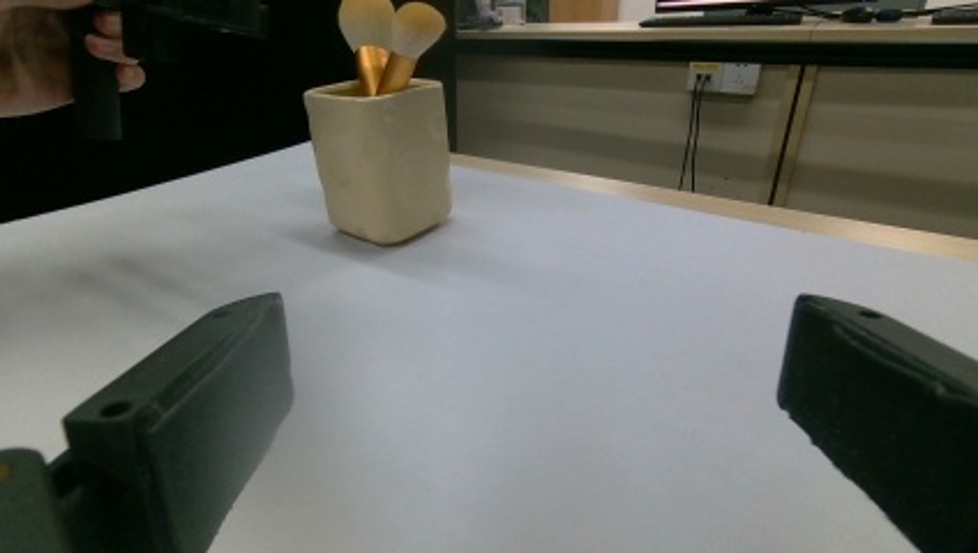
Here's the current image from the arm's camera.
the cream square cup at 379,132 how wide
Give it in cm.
That'd be about 9.7cm.

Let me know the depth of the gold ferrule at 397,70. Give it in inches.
15.0in or so.

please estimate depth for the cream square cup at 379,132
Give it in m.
About 0.333m.

